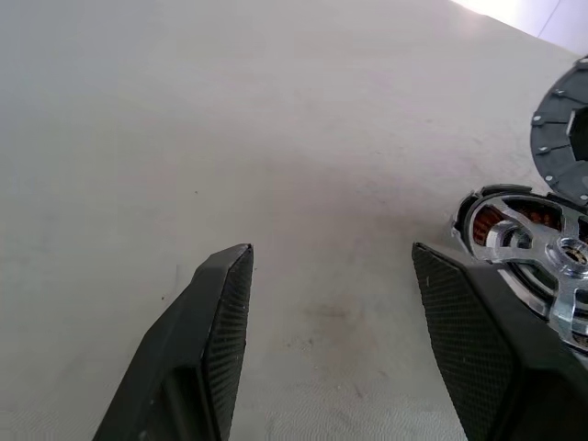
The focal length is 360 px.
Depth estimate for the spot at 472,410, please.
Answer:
6.9 cm.
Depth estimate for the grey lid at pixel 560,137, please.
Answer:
15.3 cm.
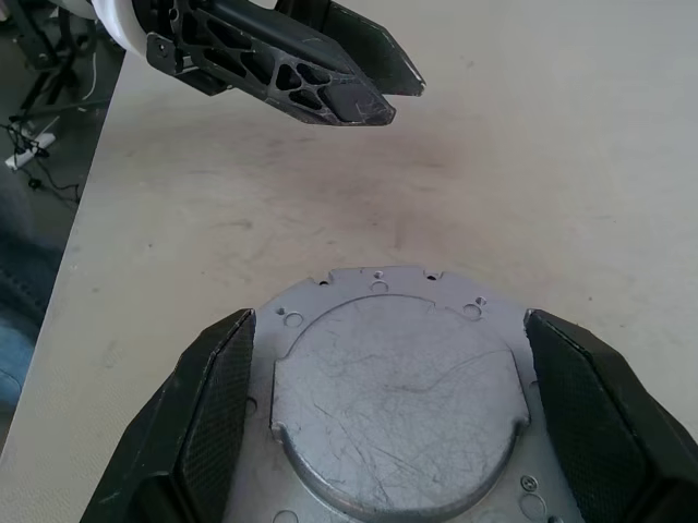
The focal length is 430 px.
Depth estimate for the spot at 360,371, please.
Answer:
9.4 cm.
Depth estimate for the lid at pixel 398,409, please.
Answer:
8.8 cm.
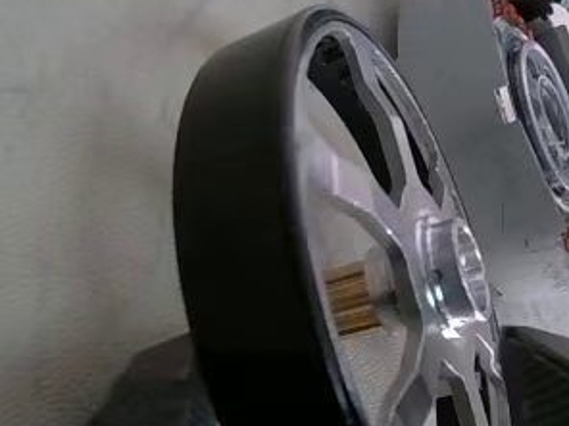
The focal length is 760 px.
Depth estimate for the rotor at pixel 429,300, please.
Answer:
10.6 cm.
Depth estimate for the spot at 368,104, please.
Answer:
12.6 cm.
